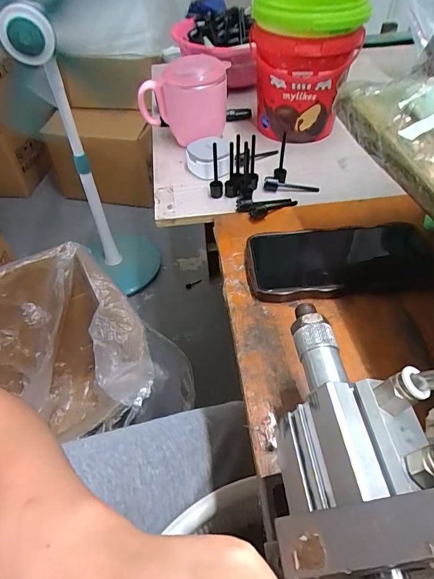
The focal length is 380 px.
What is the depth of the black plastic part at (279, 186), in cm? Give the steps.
Opposite edges: (263, 187), (319, 188)
True size ≈ 6.5 cm
Size in the image = √((319 - 263)² + (188 - 187)²) = 56 px
Depth = focal length · true size / size in the image = 380 · 6.5 / 56 = 44.1 cm
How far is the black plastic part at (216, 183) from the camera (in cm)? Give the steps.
Opposite edges: (216, 142), (216, 199)
True size ≈ 6.3 cm
Size in the image = 199 - 142 = 57 px
Depth = focal length · true size / size in the image = 380 · 6.3 / 57 = 42.0 cm
